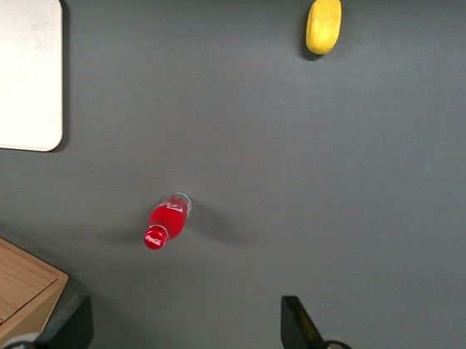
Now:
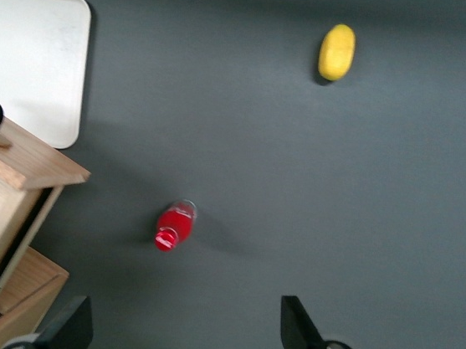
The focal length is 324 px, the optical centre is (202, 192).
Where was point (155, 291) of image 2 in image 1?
[156, 287]
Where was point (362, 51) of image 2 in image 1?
[351, 20]
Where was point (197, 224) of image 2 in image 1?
[192, 217]
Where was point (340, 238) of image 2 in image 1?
[342, 220]
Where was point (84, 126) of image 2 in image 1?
[68, 125]
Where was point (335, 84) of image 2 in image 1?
[325, 58]
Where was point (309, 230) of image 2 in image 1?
[309, 214]
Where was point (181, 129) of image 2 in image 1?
[166, 120]
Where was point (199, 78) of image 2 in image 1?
[181, 64]
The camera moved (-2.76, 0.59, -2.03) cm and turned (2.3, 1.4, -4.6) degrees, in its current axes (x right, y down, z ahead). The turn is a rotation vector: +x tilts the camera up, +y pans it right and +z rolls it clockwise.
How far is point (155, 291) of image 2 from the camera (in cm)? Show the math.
Match in image 1: (156, 287)
Lens distortion: small
Without the rotation = (156, 287) rotated by (-2.3, -1.4, 4.6) degrees = (139, 297)
Parallax in x = 139 - 155 = -16 px
Pixels from centre = 139 - 202 = -63 px
Depth = (focal length * move right - pixels from centre * move ahead) / parallax = (324 * (-2.76) - (-63) * (-2.03)) / (-16) = (-894.24 - 127.89) / (-16) = -1022.13 / (-16) = 63.9 cm
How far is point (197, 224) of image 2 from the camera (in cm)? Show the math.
Match in image 1: (192, 217)
Lens distortion: small
Without the rotation = (192, 217) rotated by (-2.3, -1.4, 4.6) degrees = (182, 229)
Parallax in x = 182 - 197 = -15 px
Pixels from centre = 182 - 202 = -20 px
Depth = (focal length * move right - pixels from centre * move ahead) / parallax = (324 * (-2.76) - (-20) * (-2.03)) / (-15) = (-894.24 - 40.6) / (-15) = -934.84 / (-15) = 62.3 cm
